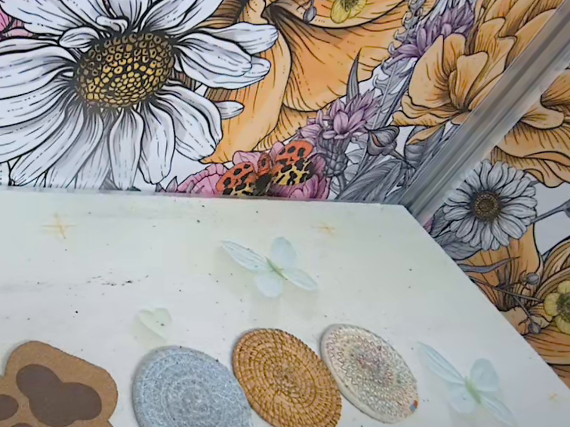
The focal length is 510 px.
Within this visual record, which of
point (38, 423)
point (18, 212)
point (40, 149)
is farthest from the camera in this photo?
point (40, 149)

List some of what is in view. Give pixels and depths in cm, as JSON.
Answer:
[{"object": "cream round", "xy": [369, 374], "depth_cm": 55.1}, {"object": "grey-blue round", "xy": [188, 408], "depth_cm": 39.8}, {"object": "rattan round", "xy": [286, 393], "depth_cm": 47.2}]

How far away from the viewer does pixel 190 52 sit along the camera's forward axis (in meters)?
0.534

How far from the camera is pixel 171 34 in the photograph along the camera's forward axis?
50.8cm

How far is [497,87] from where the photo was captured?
0.853 meters

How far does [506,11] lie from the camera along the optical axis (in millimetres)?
762

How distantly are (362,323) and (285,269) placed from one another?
3.93 inches

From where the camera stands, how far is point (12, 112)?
456mm

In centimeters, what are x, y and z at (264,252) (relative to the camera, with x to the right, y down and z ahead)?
(-2.9, 4.3, 62.5)

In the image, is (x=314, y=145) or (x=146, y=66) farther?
(x=314, y=145)

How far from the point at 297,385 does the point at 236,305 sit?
0.096m

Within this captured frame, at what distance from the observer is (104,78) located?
494 mm

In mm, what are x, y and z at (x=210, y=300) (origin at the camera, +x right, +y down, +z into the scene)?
(-76, 82, 514)

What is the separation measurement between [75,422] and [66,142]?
0.293 metres

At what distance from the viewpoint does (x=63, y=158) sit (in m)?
0.523

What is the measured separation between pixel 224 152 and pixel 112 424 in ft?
1.239

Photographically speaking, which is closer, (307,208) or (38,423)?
(38,423)

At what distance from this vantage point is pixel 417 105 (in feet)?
2.628
